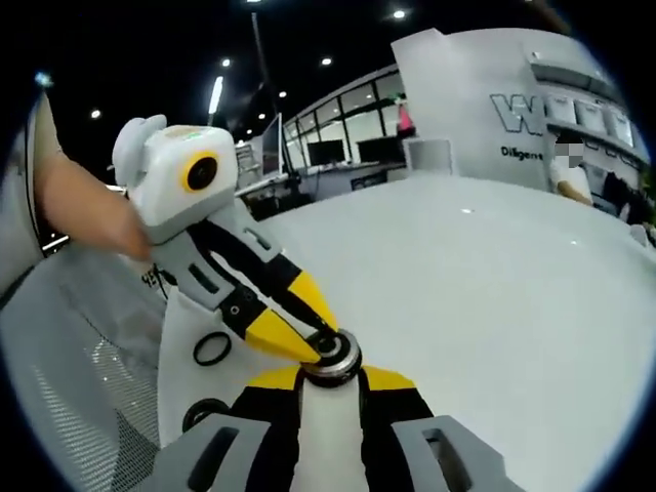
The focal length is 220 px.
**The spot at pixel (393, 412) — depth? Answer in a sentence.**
From the viewpoint of this photo, the spot at pixel (393, 412) is 6.2cm away.

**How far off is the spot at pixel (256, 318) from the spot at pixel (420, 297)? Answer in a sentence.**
Between the spot at pixel (420, 297) and the spot at pixel (256, 318), the distance is 15.0cm.

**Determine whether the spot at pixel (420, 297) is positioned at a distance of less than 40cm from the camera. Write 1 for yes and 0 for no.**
1

